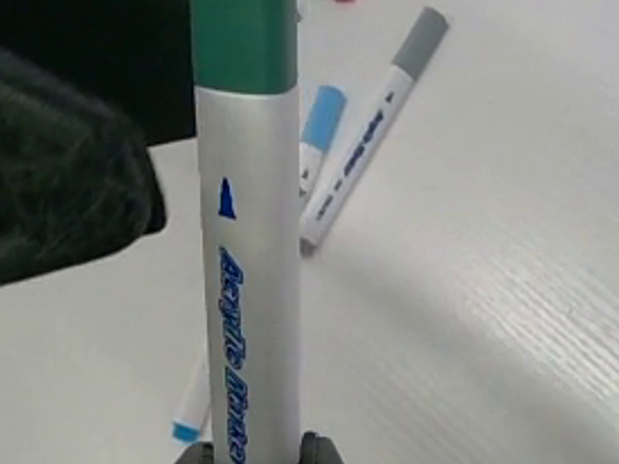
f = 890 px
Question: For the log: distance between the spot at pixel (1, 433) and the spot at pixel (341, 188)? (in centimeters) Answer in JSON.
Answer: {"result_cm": 22}

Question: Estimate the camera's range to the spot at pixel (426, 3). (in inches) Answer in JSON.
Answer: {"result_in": 16}

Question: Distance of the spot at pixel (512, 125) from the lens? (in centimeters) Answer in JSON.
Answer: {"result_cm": 37}

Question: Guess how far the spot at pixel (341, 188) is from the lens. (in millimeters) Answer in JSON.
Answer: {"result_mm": 394}

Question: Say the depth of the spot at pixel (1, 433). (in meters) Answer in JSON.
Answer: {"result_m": 0.45}

